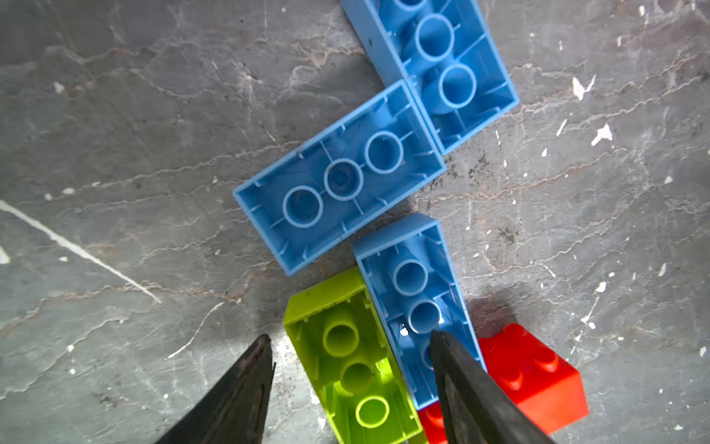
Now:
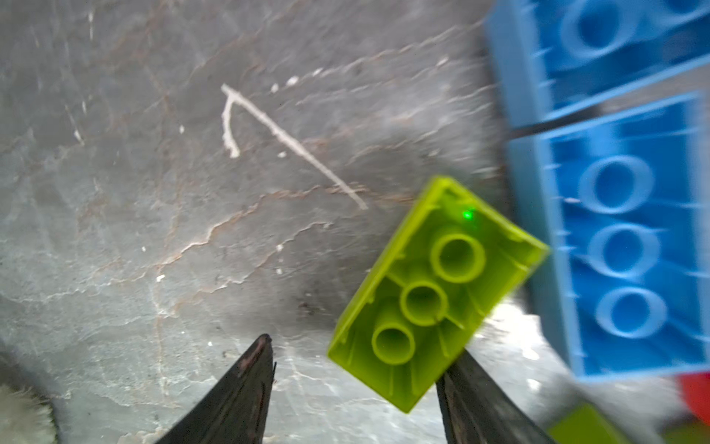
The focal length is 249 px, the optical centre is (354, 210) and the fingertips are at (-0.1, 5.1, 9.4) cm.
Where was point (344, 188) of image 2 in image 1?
[136, 286]
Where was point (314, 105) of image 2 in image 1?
[95, 213]
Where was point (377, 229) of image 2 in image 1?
[174, 319]
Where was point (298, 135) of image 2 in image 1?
[80, 241]
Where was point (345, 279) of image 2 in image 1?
[147, 367]
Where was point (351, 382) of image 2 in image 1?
out of view
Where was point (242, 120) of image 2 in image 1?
[10, 226]
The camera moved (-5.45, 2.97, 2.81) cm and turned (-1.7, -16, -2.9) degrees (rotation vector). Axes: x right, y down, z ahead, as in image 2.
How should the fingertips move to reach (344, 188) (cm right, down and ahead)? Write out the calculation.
Match in image 1: (136, 286)
Lens distortion: small
Corrected for the turn = (136, 286) rotated by (1.7, 16, 2.9) degrees = (235, 258)
Disparity in x = 235 − 344 = -109 px
Pixels from centre = 235 − 354 = -119 px
Depth = (focal length × move right − pixels from centre × move ahead) / disparity = (249 × (-5.45) − (-119) × 2.81) / (-109) = (-1357.05 − (-334.39)) / (-109) = -1022.66 / (-109) = 9.4 cm
Right of the camera = (x − centre x) × depth / focal length = (344 − 354) × 9.4 / 249 = -0.4 cm
Down from the camera = (y − centre y) × depth / focal length = (188 − 210) × 9.4 / 249 = -0.8 cm
From the fingertips = (right, down, depth) − fingertips = (-0.4, -0.8, 9.4) − (-0.1, 5.1, 9.4) = (-0.3, -5.9, 0.0) cm
Between the fingers? no
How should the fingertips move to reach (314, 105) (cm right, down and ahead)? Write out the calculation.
Match in image 1: (95, 213)
Lens distortion: small
Corrected for the turn = (95, 213) rotated by (1.7, 16, 2.9) degrees = (210, 197)
Disparity in x = 210 − 314 = -104 px
Pixels from centre = 210 − 354 = -144 px
Depth = (focal length × move right − pixels from centre × move ahead) / disparity = (249 × (-5.45) − (-144) × 2.81) / (-104) = (-1357.05 − (-404.64)) / (-104) = -952.41 / (-104) = 9.2 cm
Right of the camera ≈ -1.5 cm
Down from the camera ≈ -3.6 cm
From the fingertips = (right, down, depth) − fingertips = (-1.5, -3.6, 9.2) − (-0.1, 5.1, 9.4) = (-1.4, -8.7, -0.2) cm
Between the fingers? no
